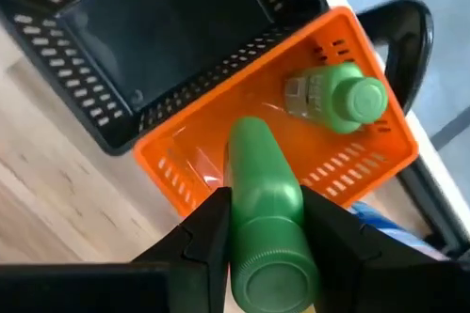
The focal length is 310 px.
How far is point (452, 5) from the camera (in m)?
1.139
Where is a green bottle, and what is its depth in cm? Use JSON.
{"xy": [334, 97], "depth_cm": 15.4}
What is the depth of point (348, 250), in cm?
6.4
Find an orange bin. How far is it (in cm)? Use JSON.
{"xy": [342, 164], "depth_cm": 23.1}
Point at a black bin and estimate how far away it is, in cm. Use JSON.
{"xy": [133, 40], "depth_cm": 21.0}
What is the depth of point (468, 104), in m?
1.234
